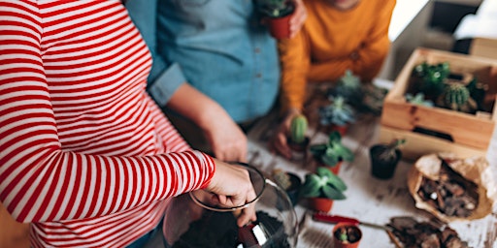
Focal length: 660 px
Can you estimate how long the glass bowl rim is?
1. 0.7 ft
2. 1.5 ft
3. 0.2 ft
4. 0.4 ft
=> 4
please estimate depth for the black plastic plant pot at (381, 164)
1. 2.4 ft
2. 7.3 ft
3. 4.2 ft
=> 3
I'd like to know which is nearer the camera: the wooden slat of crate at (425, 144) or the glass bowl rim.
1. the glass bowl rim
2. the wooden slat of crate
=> 1
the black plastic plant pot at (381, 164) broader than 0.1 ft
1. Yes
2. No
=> 1
